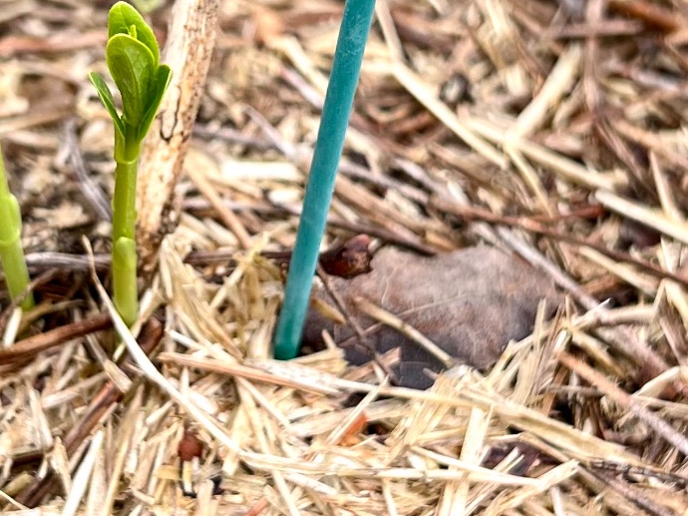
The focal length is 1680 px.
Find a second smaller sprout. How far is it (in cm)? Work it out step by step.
Position in the image: (130, 136)
Opposite edges: (125, 319), (133, 8)
Size in the image = sqrt((133 - 125)^2 + (319 - 8)^2) = 311 px
Physical size: about 5.2 cm
Depth = focal length * physical size / size in the image = 1680 * 5.2 / 311 = 28.1 cm
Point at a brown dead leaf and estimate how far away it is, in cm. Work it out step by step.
Position in the image: (430, 309)
Opposite edges: (305, 327), (555, 294)
Size in the image = sqrt((555 - 305)^2 + (327 - 294)^2) = 252 px
Physical size: about 5.0 cm
Depth = focal length * physical size / size in the image = 1680 * 5.0 / 252 = 33.3 cm
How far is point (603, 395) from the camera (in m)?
0.327
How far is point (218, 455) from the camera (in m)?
0.316
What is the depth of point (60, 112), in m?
0.365
